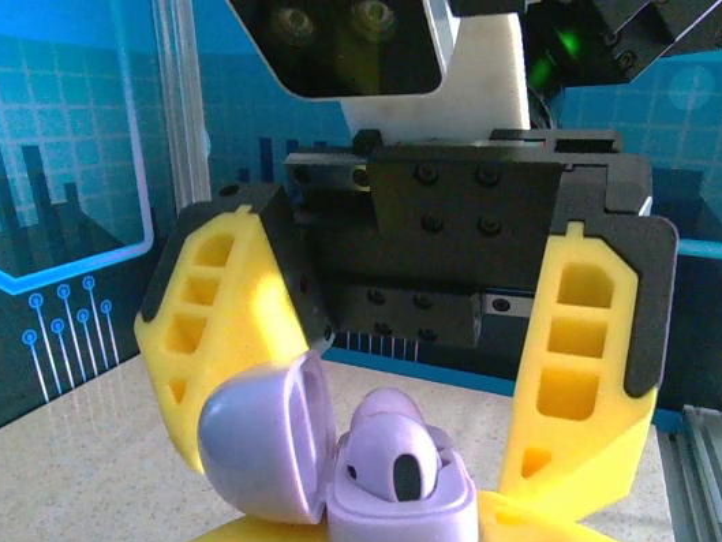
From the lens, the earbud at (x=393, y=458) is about 7 cm away.
